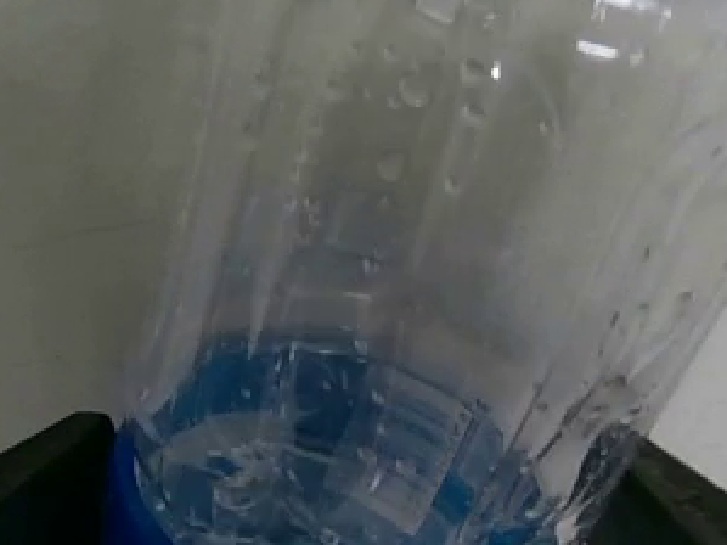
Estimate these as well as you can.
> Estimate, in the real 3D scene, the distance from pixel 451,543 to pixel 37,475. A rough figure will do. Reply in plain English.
Close to 5 centimeters.
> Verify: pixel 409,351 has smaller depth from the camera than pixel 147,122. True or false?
false
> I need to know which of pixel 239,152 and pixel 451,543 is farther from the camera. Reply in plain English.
Probably pixel 239,152.
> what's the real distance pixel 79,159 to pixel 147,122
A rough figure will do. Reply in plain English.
Somewhere around 1 centimeter.
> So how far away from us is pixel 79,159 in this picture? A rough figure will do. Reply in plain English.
The depth is 13 centimeters.
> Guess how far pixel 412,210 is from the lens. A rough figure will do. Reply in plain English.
It's roughly 15 centimeters from the lens.
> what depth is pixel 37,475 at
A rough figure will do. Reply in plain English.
About 12 centimeters from the camera.
